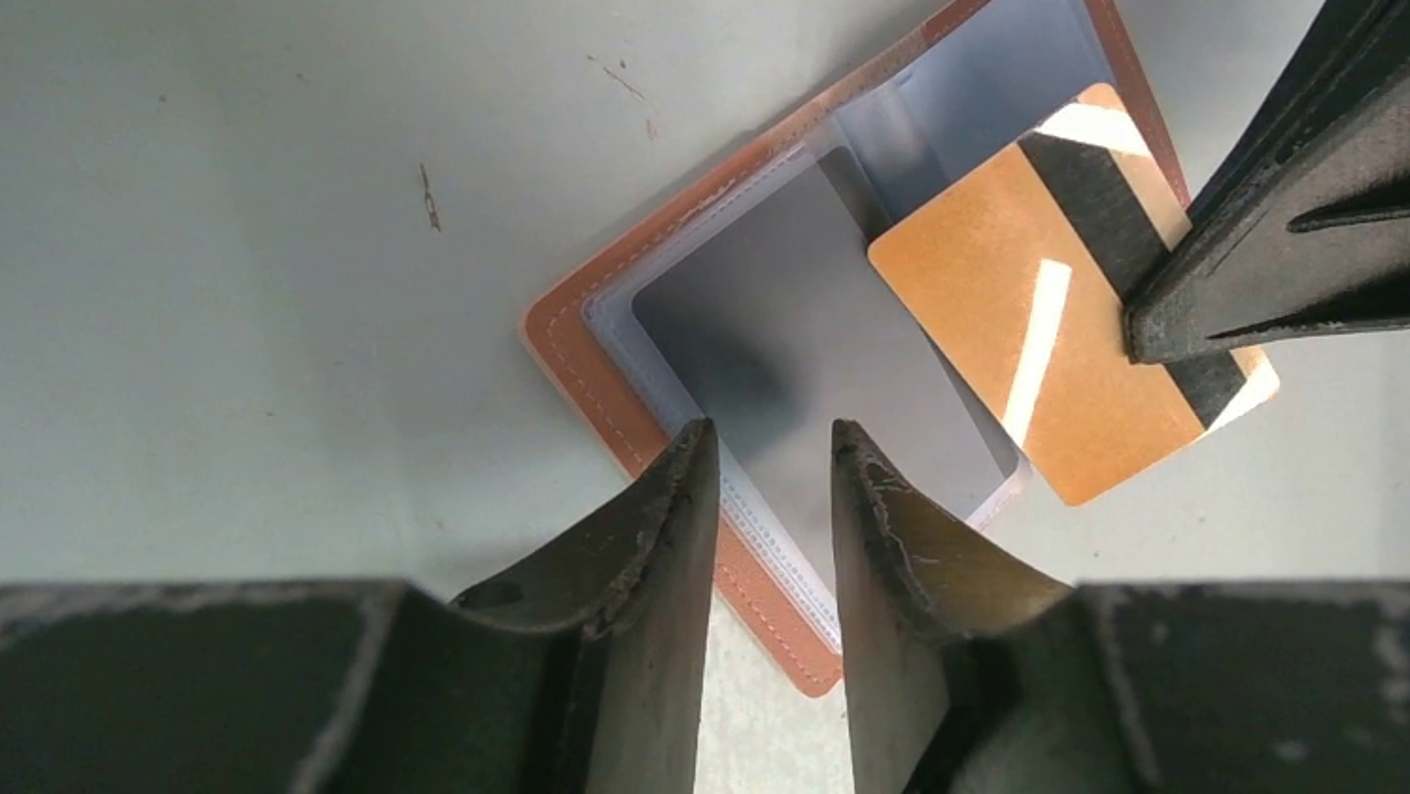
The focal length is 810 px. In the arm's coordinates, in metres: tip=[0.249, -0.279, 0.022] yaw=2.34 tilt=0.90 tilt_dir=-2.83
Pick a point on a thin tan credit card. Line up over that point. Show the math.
Thin tan credit card: at (1019, 256)
Going straight down, the gripper lands at: (738, 426)
Gap right in the image ≈ 0.049 m
Gap up in the image ≈ 0.033 m
Image right, in the arm's axes = (cos(yaw), sin(yaw)) = (cos(2.34), sin(2.34)) = (-0.696, 0.718)
Image up, in the arm's axes = (-sin(yaw), cos(yaw)) = (-0.718, -0.696)
Move = gap right · image right + gap up · image up = 0.049 · (-0.696, 0.718) + 0.033 · (-0.718, -0.696) = (-0.058, 0.012) m
Goal = tip + move = (0.249, -0.279) + (-0.058, 0.012) = (0.191, -0.267) m
Distance to move = √((-0.058)² + 0.012²) = 0.059 m
Lined up before moving (within 0.02 m)? 0.059 ≥ 0.02, so no
